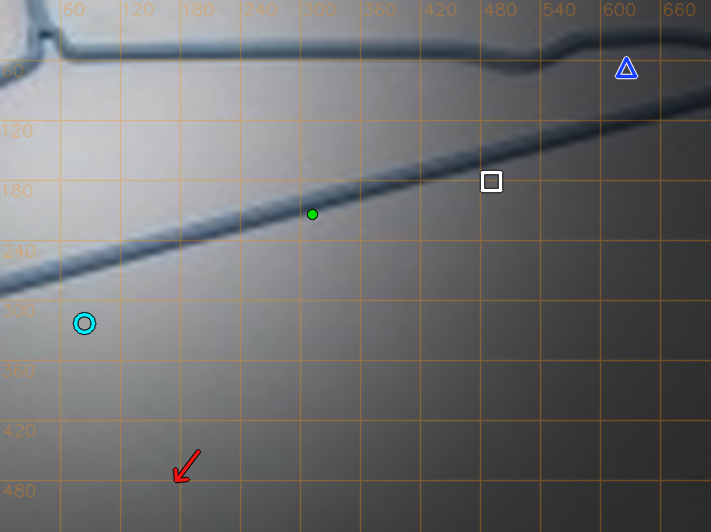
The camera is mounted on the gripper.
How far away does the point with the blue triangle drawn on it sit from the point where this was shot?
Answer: about 36.1 cm
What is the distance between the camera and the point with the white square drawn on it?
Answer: about 32.6 cm
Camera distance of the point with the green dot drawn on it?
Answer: about 32.0 cm
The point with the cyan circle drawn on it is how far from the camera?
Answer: about 29.2 cm
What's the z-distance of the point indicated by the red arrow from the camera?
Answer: about 25.9 cm
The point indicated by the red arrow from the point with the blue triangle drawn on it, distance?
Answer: about 19.1 cm
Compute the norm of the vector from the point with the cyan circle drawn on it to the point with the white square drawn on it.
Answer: about 11.6 cm
